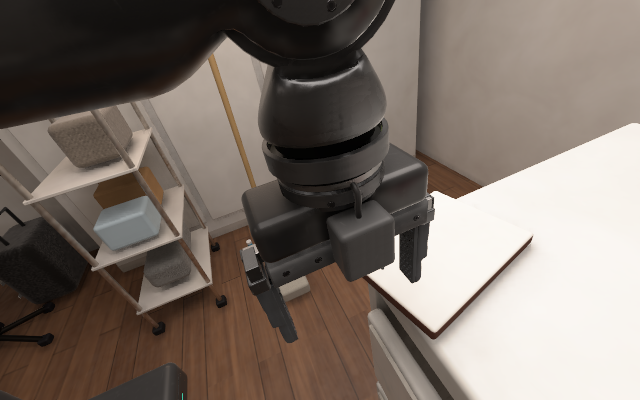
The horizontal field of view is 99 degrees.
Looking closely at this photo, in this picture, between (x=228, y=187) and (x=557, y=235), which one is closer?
(x=557, y=235)

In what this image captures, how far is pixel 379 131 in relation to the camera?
150 mm

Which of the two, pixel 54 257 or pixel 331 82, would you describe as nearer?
pixel 331 82

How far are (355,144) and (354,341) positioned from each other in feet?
4.927

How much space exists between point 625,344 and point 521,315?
76 mm

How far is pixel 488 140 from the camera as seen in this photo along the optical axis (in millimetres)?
2014

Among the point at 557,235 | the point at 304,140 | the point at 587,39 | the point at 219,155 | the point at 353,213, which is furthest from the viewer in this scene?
the point at 219,155

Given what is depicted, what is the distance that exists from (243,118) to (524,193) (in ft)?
5.790

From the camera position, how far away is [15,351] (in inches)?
68.16

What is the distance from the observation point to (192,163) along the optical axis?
189.9cm

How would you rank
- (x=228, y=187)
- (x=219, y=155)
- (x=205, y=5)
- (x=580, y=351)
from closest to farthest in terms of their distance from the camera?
(x=205, y=5), (x=580, y=351), (x=219, y=155), (x=228, y=187)

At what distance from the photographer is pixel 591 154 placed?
0.463 m

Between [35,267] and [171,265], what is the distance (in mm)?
1123

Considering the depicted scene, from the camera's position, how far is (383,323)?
1.369ft

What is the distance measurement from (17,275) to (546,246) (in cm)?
275.7

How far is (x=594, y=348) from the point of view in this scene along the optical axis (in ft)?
0.802

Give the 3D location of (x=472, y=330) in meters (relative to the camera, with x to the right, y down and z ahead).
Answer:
(0.152, 0.130, 0.274)

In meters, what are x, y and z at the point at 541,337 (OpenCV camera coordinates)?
(0.208, 0.129, 0.258)

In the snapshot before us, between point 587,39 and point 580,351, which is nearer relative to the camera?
point 580,351

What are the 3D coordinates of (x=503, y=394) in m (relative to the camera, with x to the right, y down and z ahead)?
(0.153, 0.162, 0.230)

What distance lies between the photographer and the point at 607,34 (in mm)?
1235

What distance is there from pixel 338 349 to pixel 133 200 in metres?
1.291

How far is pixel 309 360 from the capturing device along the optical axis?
138.2 centimetres
